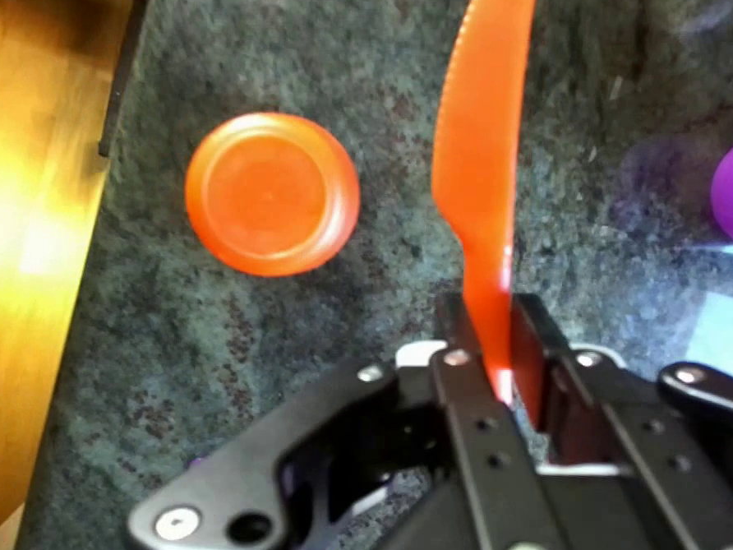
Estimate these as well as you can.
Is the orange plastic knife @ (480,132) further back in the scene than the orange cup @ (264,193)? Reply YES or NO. NO
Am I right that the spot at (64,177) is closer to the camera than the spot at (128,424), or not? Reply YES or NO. NO
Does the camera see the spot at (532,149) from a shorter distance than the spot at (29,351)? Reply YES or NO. YES
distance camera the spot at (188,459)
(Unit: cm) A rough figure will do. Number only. 31
